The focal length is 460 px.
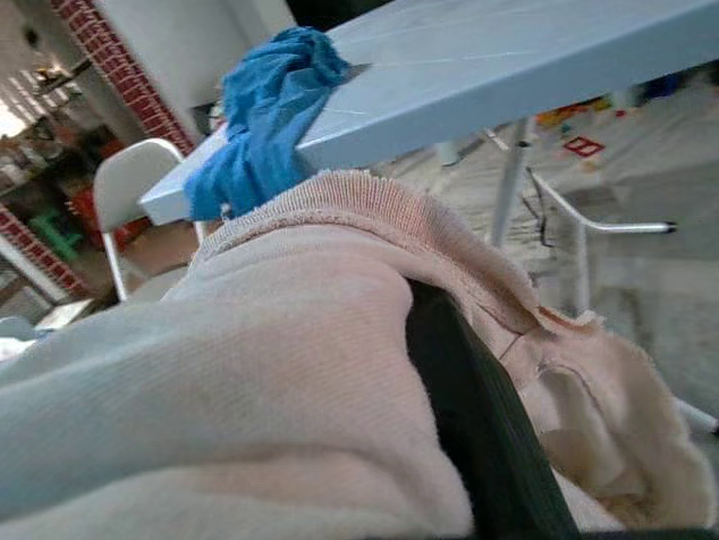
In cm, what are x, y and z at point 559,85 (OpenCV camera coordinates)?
(17.5, -16.1, 39.9)

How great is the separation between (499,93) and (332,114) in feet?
0.700

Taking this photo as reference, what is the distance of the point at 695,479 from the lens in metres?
0.102

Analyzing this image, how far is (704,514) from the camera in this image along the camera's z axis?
10.0 centimetres

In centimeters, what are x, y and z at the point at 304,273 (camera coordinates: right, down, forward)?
(-0.8, 0.1, 6.8)

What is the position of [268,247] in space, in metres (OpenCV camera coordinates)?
(-0.015, -0.004, 0.077)

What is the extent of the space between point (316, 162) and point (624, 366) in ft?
1.487

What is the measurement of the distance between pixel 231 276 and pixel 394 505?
4.1 centimetres

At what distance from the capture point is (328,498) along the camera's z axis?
5.6 centimetres

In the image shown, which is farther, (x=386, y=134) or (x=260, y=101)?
(x=260, y=101)

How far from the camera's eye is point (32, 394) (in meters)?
0.062

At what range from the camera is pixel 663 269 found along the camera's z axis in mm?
1026

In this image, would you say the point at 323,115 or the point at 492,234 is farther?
the point at 492,234

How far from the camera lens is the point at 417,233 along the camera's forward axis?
0.315ft

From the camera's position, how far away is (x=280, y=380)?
0.196ft

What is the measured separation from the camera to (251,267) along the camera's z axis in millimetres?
73

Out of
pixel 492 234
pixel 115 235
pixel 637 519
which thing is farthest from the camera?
pixel 115 235

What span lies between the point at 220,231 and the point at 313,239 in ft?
0.071

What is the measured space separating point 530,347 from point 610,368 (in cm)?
2.1

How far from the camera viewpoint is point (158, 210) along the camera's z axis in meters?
0.669

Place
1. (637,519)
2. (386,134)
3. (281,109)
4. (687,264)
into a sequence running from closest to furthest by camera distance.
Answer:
(637,519)
(386,134)
(281,109)
(687,264)
